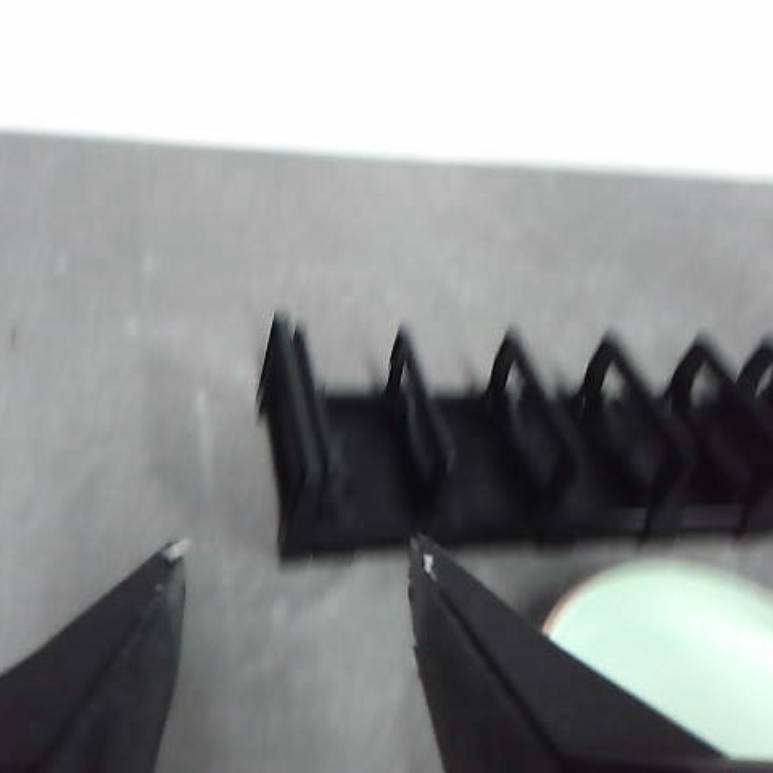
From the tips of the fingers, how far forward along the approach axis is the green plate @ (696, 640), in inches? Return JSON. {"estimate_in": 9.0}
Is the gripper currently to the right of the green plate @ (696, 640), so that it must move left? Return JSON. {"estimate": false}
